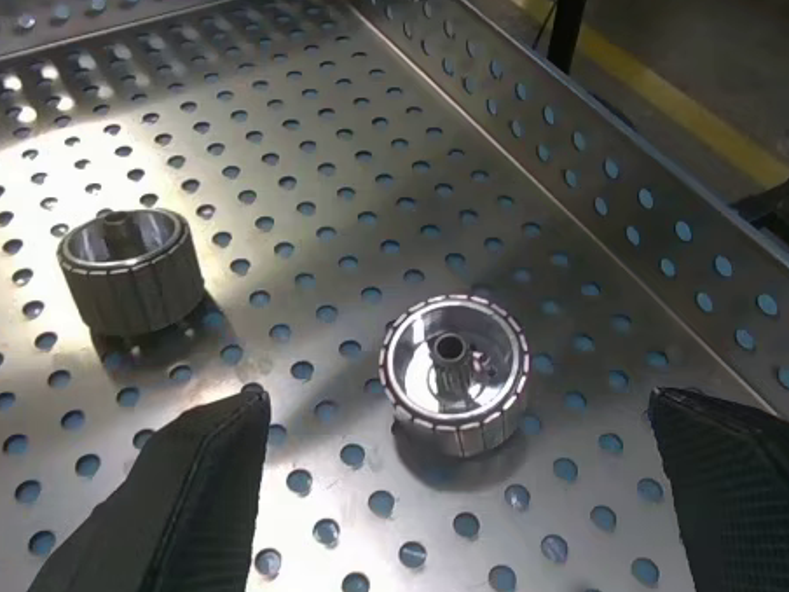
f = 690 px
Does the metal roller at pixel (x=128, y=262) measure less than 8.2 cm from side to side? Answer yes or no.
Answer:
yes
